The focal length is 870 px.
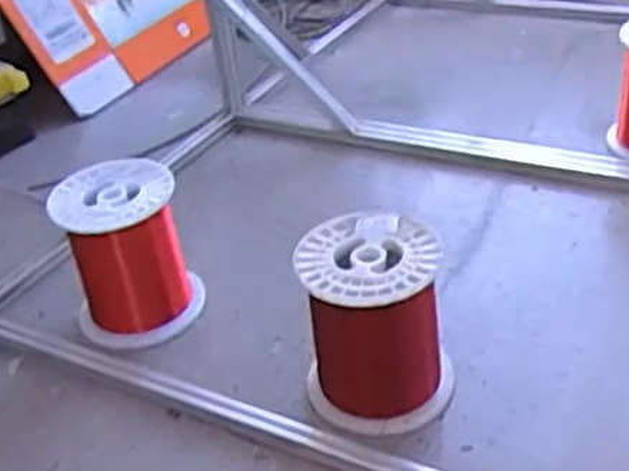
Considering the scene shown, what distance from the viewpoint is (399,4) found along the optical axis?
2.42 metres

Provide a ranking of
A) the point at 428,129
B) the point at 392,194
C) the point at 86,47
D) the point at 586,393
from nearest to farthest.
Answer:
the point at 586,393 → the point at 392,194 → the point at 428,129 → the point at 86,47

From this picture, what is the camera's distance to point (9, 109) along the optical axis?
6.431ft

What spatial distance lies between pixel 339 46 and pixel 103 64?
586mm

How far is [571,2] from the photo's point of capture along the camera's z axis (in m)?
2.39

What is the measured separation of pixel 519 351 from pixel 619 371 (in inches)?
5.60

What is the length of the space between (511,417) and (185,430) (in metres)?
0.45

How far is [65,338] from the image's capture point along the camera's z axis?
1.43m

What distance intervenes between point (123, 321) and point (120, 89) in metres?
0.89

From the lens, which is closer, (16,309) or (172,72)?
(16,309)

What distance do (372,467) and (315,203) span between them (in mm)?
678

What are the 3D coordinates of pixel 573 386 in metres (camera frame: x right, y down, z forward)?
(0.367, 0.213, 1.227)

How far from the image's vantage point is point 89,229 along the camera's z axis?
4.262 feet

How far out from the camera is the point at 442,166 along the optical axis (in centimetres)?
177.5

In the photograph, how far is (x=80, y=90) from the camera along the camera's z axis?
208.1cm

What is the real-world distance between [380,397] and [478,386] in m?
0.14

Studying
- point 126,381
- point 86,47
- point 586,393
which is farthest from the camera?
point 86,47

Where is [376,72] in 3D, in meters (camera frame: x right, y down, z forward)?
(0.147, -0.387, 2.057)

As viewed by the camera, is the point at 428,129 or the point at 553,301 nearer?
the point at 553,301

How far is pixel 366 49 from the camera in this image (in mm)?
2174

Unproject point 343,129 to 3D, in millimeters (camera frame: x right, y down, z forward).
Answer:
(62, -226, 1845)

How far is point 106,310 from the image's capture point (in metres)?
1.40

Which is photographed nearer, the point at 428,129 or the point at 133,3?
the point at 428,129
